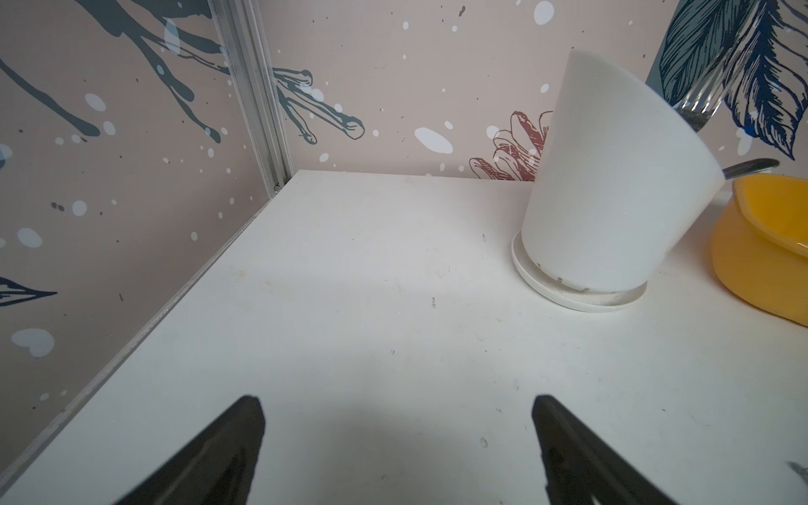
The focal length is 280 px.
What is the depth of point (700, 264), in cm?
29.6
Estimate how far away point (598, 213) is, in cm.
19.8
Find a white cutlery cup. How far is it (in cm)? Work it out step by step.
Position in the image: (629, 177)
Endpoints: (596, 292), (654, 92)
Size in the image = √((654 - 596)² + (292 - 92)²) = 208 px
True size ≈ 13.7 cm
Depth = focal length · true size / size in the image = 280 · 13.7 / 208 = 18.4 cm
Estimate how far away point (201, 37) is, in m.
0.34
